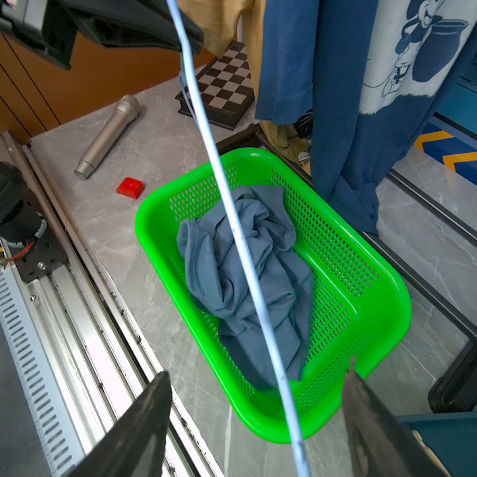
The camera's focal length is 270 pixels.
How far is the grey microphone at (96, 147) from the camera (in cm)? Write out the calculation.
Physical span ≈ 22.7 cm
Edge pixels: (75, 174), (135, 99)
Span in pixels = √((135 - 75)² + (174 - 99)²) = 96 px
Depth = focal length × physical span / span in pixels = 270 × 22.7 / 96 = 63.8 cm
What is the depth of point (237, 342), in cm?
38.4
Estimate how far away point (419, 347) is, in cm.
41.5
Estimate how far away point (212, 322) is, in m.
0.389
